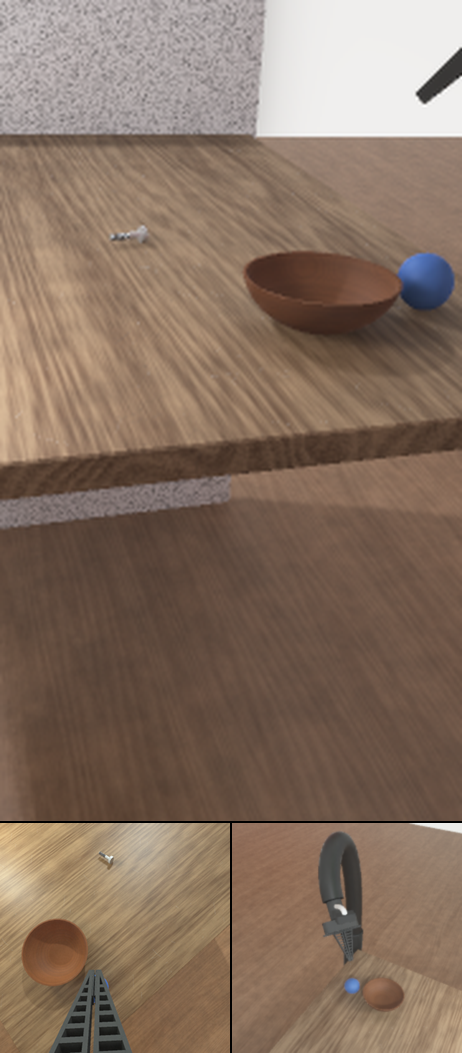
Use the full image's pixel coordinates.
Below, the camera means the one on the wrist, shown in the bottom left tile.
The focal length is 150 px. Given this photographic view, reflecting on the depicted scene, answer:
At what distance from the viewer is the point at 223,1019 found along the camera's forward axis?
1.039m

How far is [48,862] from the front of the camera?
1.357 ft

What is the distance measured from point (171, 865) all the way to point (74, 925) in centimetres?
30.7

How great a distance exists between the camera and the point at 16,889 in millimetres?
398

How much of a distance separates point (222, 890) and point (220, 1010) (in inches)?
39.79

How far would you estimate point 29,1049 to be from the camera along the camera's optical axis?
32.0 centimetres

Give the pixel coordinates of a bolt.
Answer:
[107, 857]

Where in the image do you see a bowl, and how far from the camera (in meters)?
(54, 952), 0.359 meters

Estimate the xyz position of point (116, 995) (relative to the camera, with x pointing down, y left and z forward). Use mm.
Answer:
(134, -3, 342)

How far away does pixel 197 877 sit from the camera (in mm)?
399

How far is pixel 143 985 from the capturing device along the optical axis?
34.6cm

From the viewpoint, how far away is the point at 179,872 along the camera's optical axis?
1.322ft

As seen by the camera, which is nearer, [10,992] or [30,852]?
[10,992]

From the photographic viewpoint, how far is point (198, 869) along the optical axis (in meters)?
0.404

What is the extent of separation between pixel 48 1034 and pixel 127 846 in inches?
20.47

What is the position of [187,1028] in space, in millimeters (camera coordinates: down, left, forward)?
(616, -489, 1029)

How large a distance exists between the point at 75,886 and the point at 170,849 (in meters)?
0.285
